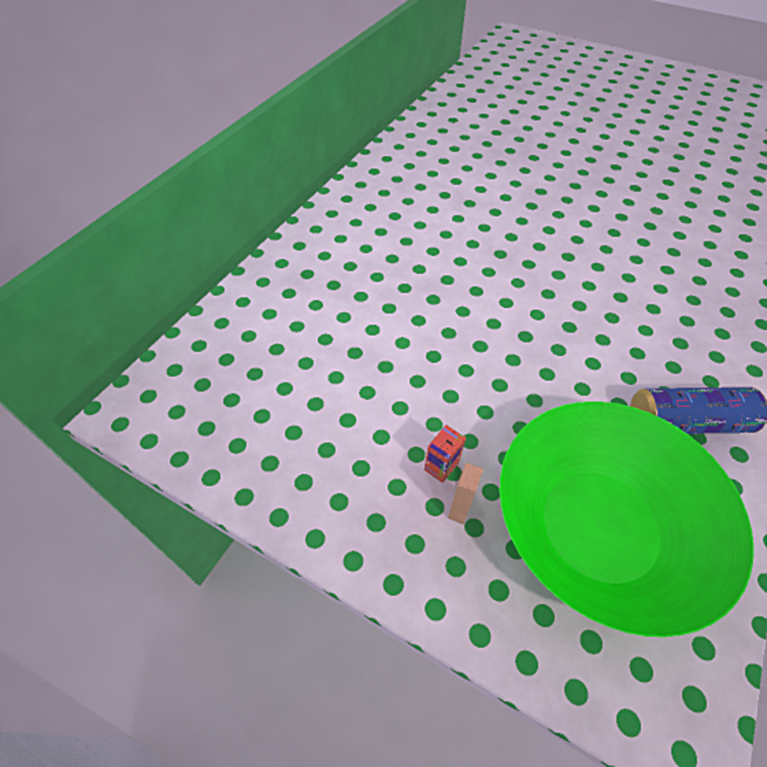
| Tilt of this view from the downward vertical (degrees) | 35° |
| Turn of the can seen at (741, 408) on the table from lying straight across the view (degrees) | 1° |
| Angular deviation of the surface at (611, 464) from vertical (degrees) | 47° |
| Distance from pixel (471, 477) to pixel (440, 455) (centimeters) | 5 cm |
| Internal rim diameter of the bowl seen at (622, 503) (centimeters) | 23 cm |
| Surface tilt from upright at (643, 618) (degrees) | 44° |
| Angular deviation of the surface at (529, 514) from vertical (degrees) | 46° |
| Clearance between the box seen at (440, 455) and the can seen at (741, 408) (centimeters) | 21 cm |
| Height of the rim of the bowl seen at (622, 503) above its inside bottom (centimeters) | 6 cm |
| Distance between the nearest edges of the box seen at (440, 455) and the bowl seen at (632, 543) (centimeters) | 4 cm |
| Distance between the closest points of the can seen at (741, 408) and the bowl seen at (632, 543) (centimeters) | 2 cm |
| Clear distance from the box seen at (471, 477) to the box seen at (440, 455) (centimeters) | 2 cm |
